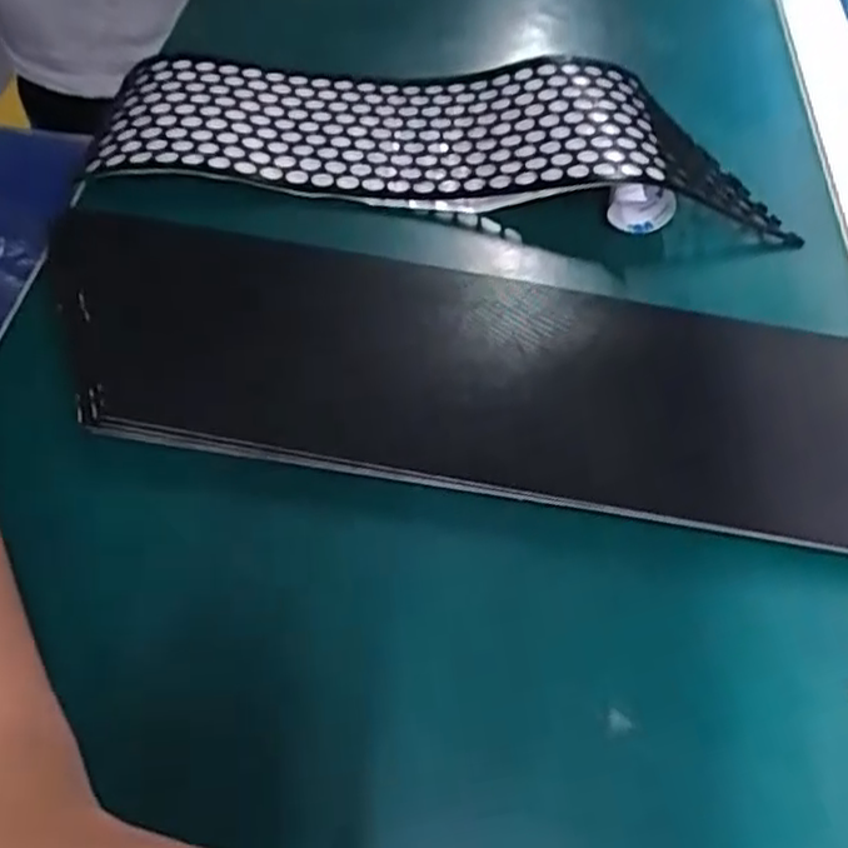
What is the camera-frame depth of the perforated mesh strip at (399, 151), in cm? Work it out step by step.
Opposite edges: (85, 164), (794, 232)
True size parallel to the image plane: about 34.1 cm
Size in the image = sqrt((794 - 85)^2 + (232 - 164)^2) = 712 px
Focal length: about 820 px
Depth = focal length * true size / size in the image = 820 * 34.1 / 712 = 39.3 cm
